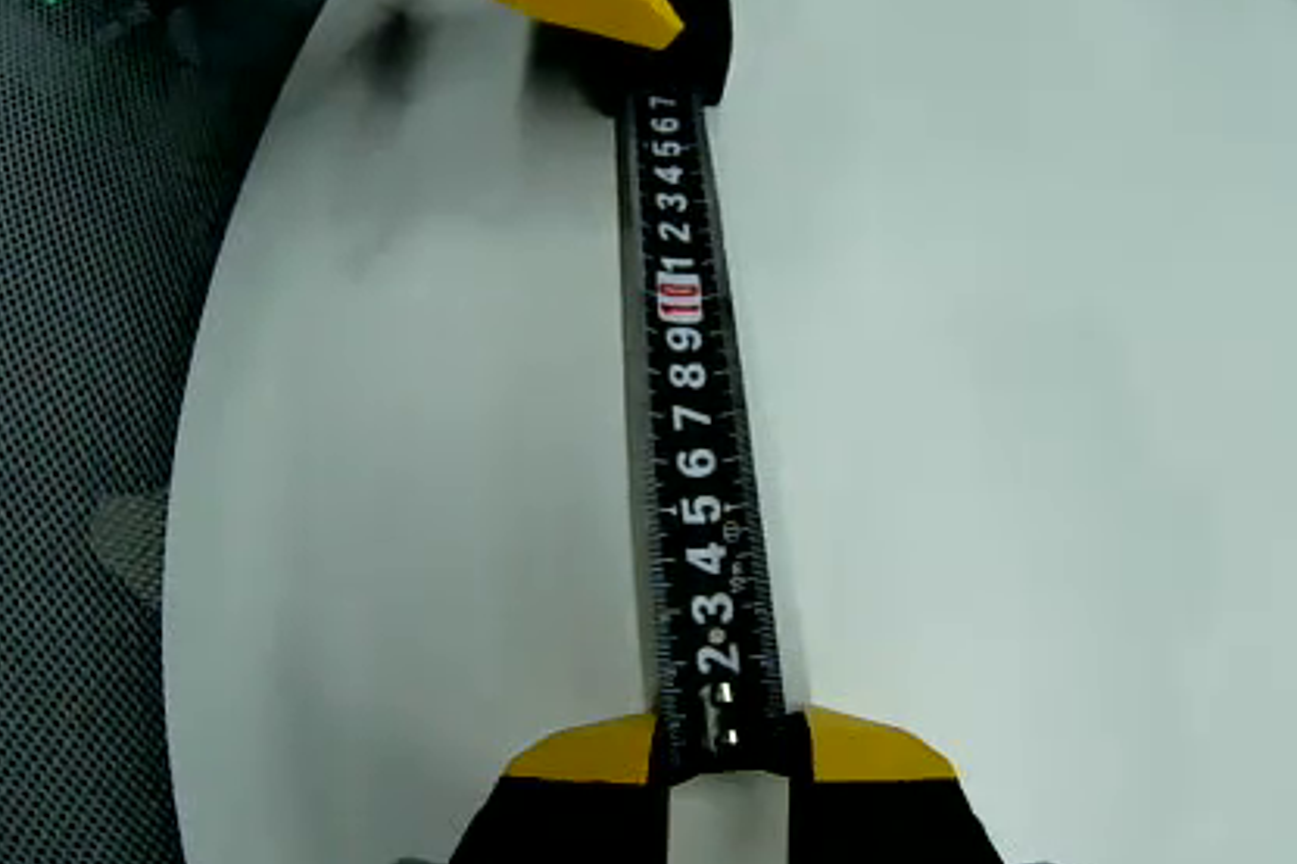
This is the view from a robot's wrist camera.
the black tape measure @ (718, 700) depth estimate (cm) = 10.8
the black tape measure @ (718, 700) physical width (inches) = 0.9
